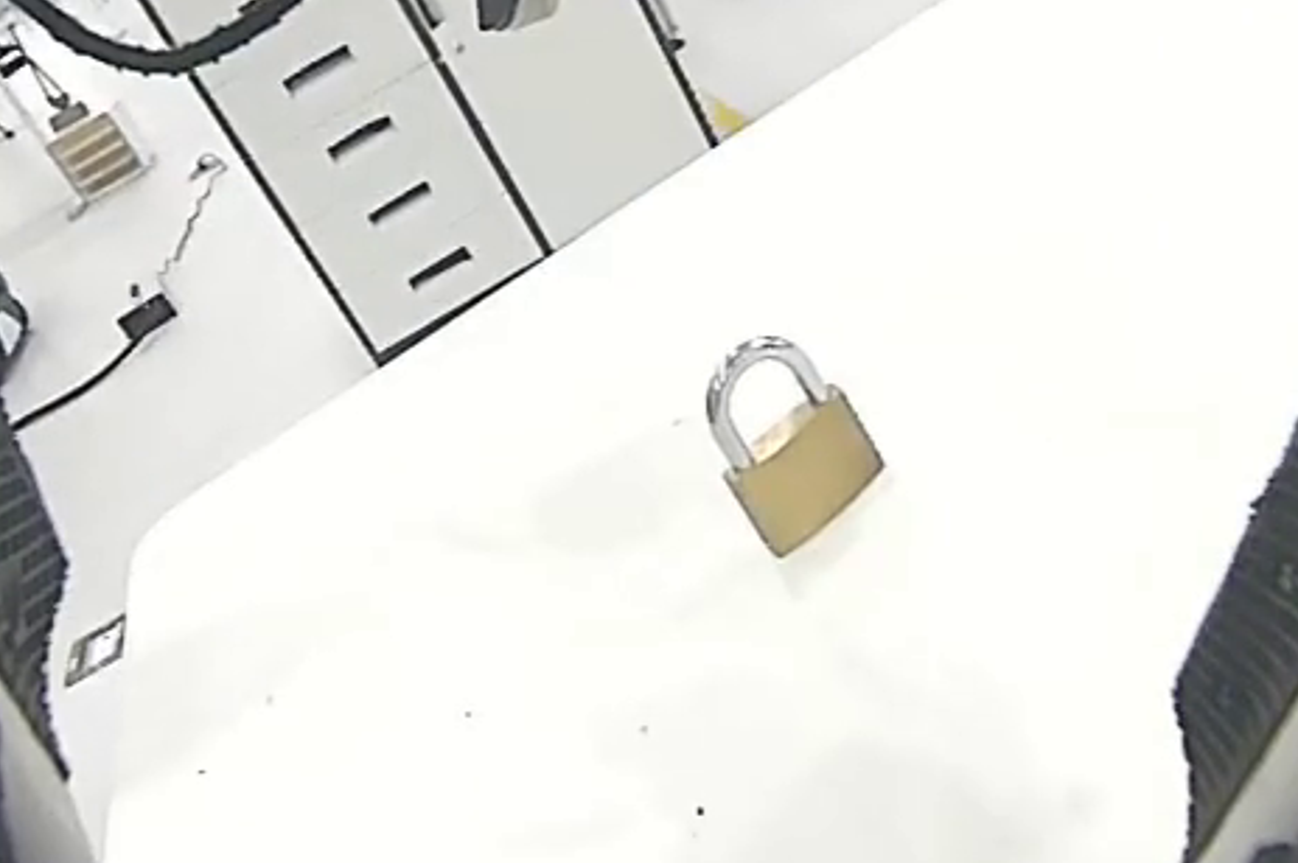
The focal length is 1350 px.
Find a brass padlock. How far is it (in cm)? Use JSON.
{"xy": [811, 460], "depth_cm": 40.1}
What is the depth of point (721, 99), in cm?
292.2
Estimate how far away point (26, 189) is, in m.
4.526
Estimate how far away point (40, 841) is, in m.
0.080
